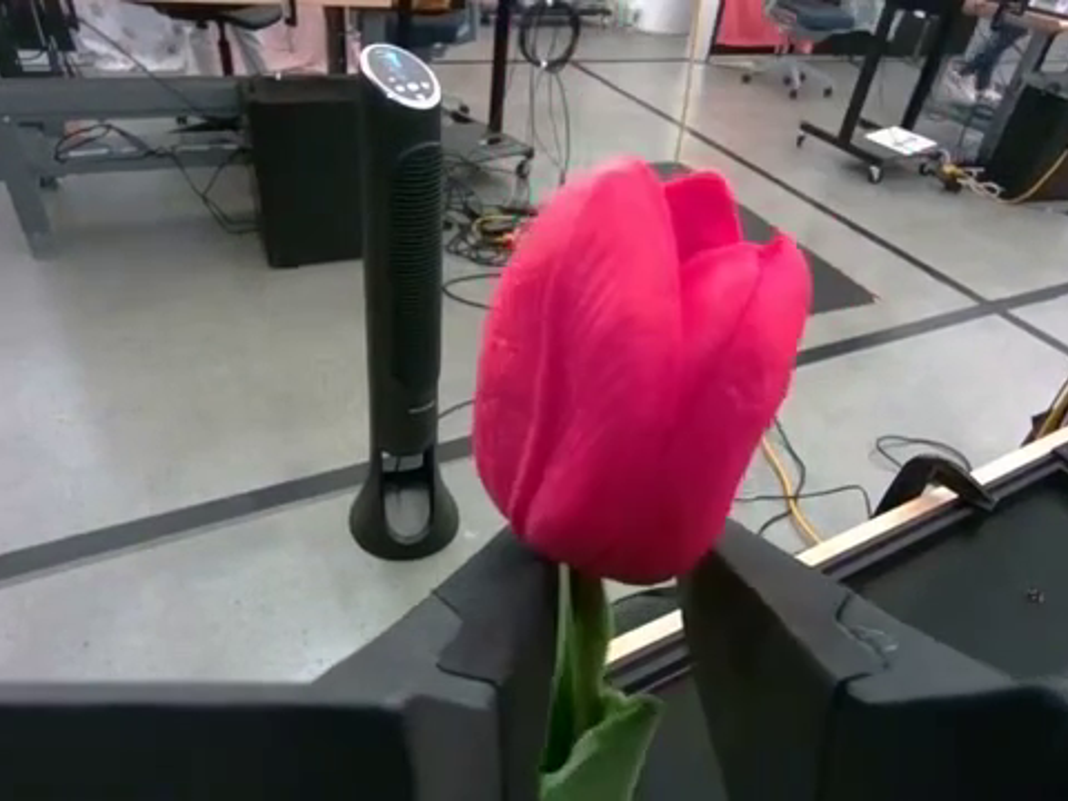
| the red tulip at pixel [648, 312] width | 4 centimetres |
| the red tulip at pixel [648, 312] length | 5 centimetres |
